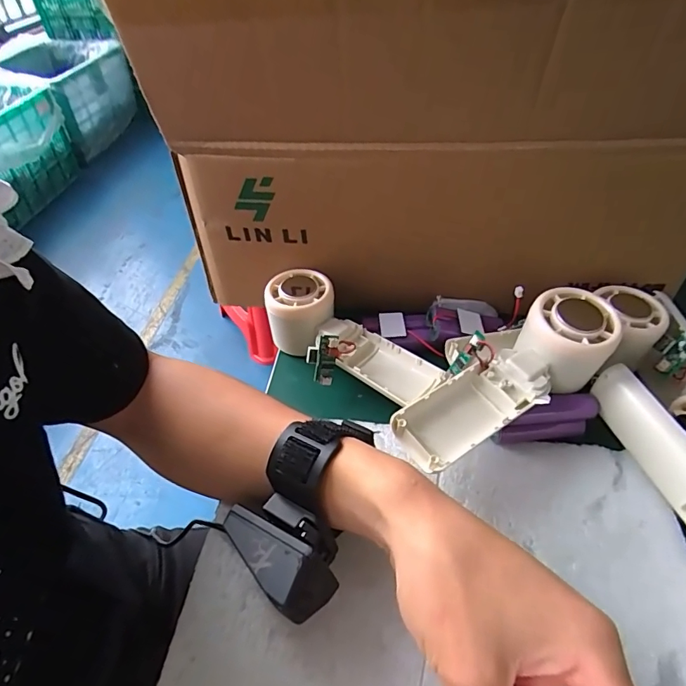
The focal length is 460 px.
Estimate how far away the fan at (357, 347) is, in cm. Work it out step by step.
Edges: (266, 283), (413, 401)
Physical size ≈ 15.2 cm
Size in the image = √((413 − 266)² + (401 − 283)²) = 189 px
Depth = focal length × physical size / size in the image = 460 × 15.2 / 189 = 37.0 cm
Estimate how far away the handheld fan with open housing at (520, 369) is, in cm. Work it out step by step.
Edges: (408, 457), (607, 304)
Physical size ≈ 16.3 cm
Size in the image = √((607 − 408)² + (457 − 304)²) = 251 px
Depth = focal length × physical size / size in the image = 460 × 16.3 / 251 = 29.9 cm
